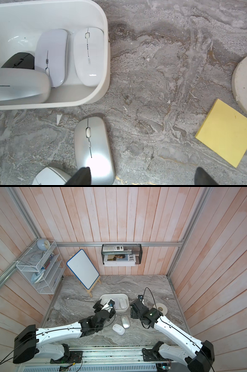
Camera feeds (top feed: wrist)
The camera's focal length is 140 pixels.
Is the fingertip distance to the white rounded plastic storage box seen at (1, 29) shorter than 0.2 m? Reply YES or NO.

NO

